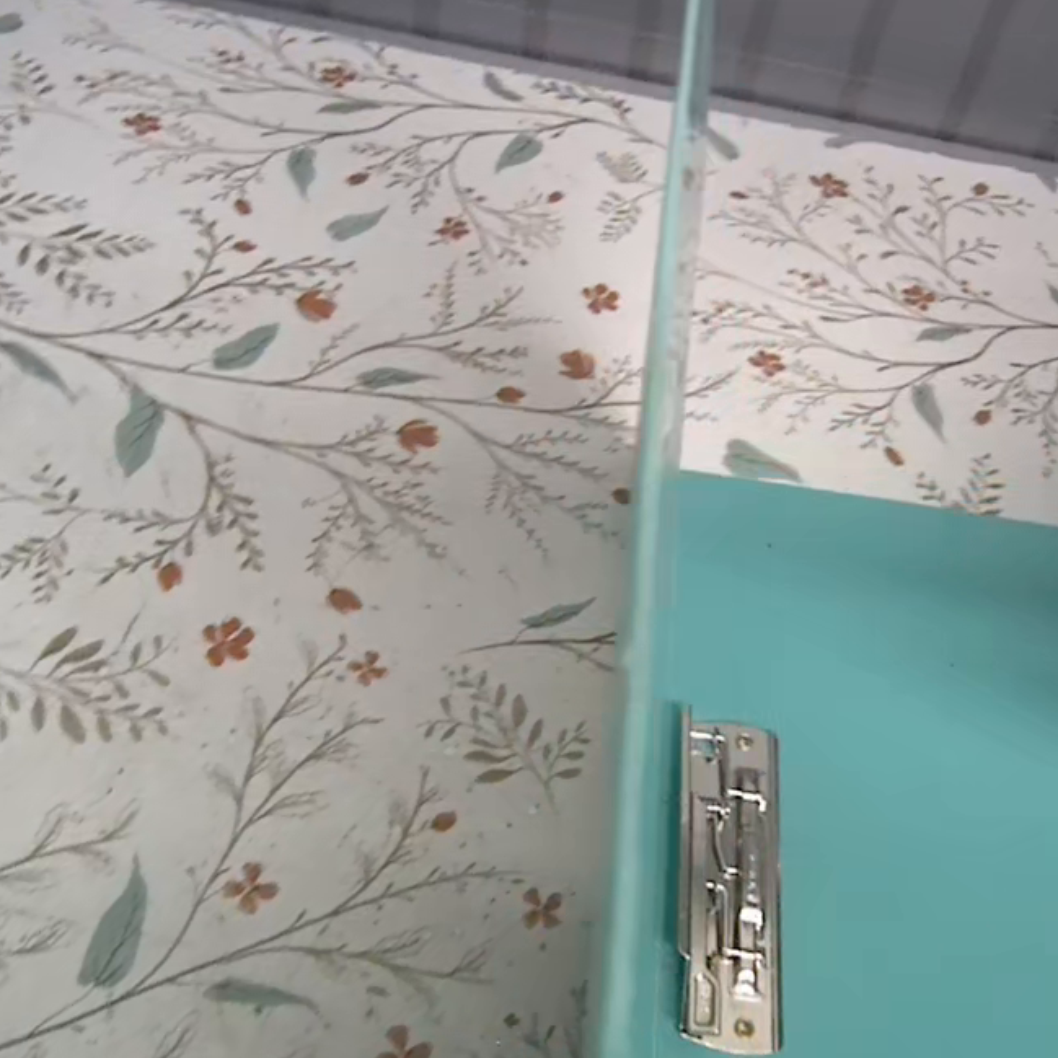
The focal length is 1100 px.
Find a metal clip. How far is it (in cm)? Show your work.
Pixel: (732, 765)
Edges: (729, 724), (729, 1052)
Size in the image = 1052 − 724 = 328 px
Physical size ≈ 9.5 cm
Depth = focal length × physical size ÷ size in the image = 1100 × 9.5 ÷ 328 = 31.9 cm
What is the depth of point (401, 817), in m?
0.33
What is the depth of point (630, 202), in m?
0.50
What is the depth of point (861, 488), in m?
0.42
